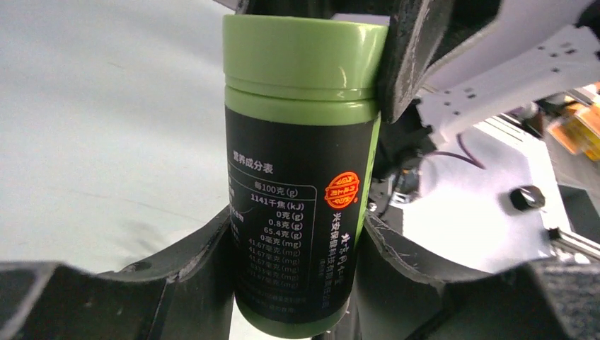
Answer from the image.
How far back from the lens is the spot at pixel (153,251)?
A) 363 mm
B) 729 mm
A)
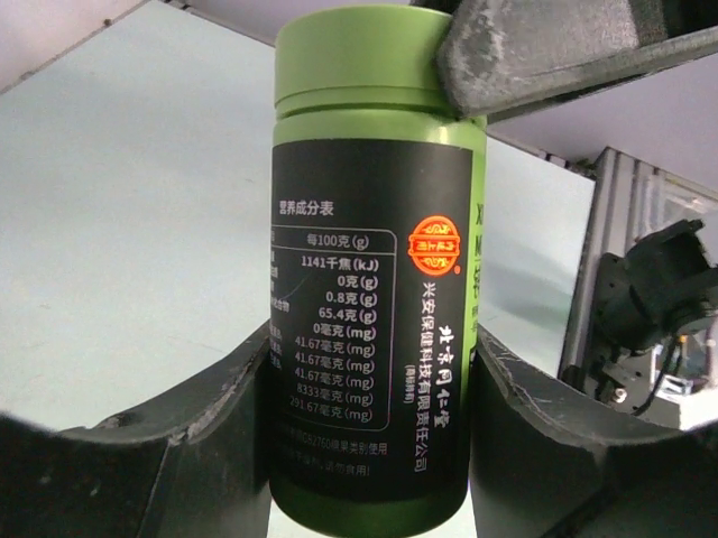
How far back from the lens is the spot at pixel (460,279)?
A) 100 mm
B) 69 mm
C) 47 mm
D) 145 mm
A)
